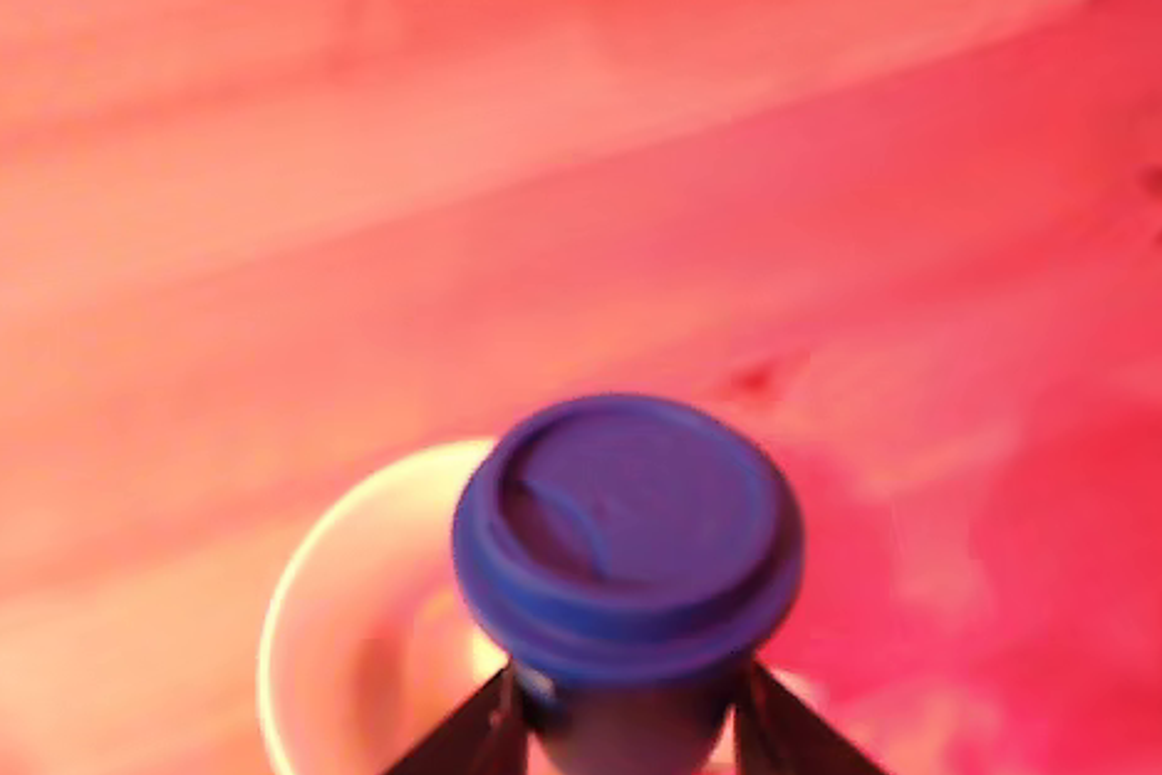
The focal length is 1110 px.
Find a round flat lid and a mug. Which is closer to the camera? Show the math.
Round flat lid: pixel (625, 580), depth ≈ 9.0 cm
Mug: pixel (305, 667), depth ≈ 21.4 cm
Depths: 9.0 < 21.4
Answer: round flat lid
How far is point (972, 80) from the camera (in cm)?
33.9
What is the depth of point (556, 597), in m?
0.089
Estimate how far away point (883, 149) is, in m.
0.330
